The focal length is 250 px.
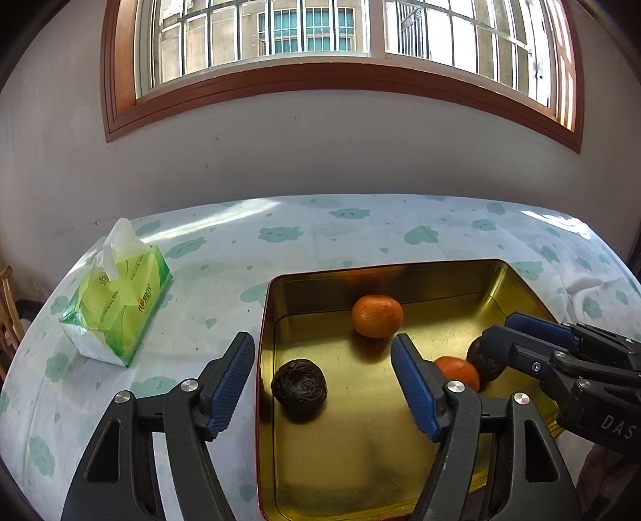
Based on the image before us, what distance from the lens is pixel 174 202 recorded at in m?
0.572

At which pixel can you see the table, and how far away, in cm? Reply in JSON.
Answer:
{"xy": [360, 237], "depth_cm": 33.9}

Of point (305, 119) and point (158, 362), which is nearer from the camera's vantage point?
point (158, 362)

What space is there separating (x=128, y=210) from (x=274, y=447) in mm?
781

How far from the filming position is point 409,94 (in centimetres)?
42.7

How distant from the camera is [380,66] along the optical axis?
384 mm

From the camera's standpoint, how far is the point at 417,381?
7.9 centimetres

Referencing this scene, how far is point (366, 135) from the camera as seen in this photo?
1.616 feet

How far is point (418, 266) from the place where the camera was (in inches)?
8.10

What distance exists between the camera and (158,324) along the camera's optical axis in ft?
0.701

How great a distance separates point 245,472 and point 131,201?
76.5 centimetres

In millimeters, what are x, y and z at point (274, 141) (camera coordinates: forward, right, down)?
(500, -109, -297)

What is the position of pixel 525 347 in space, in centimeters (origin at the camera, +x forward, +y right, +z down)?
(8.8, 10.3, 3.8)

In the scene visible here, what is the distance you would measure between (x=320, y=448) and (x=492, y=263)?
22.7 centimetres

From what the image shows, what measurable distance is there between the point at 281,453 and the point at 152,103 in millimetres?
716

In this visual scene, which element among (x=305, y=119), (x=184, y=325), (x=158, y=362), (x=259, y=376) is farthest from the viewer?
(x=305, y=119)

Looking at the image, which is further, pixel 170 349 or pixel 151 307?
pixel 151 307

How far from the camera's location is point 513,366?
0.092 metres
